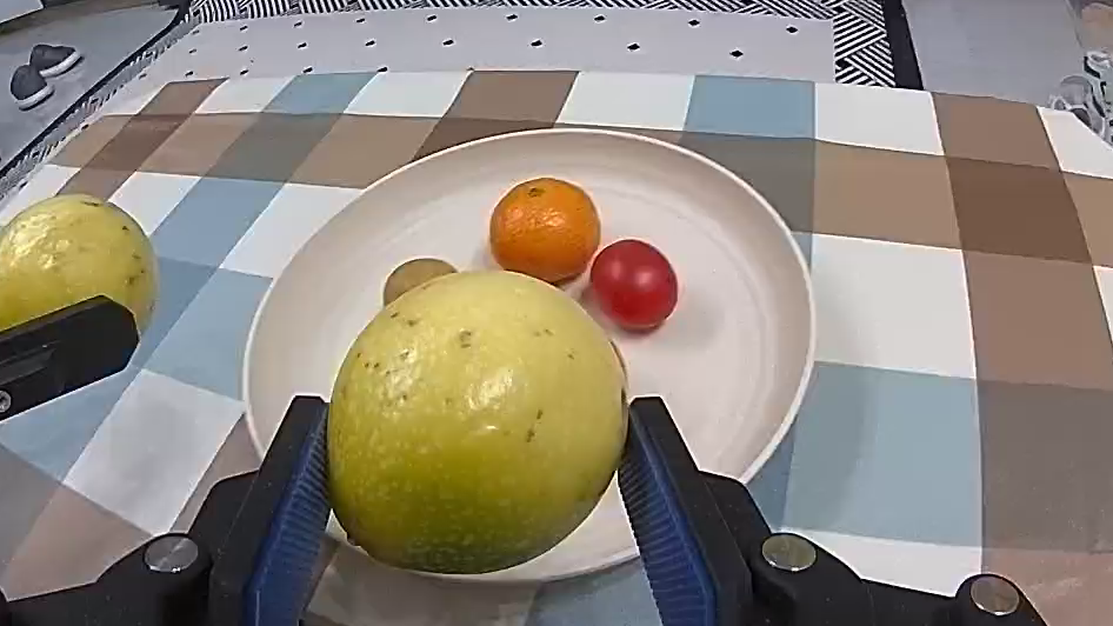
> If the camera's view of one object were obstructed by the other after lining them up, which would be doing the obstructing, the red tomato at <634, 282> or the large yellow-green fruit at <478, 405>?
the large yellow-green fruit
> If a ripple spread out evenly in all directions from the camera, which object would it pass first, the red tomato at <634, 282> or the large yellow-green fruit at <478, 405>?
the large yellow-green fruit
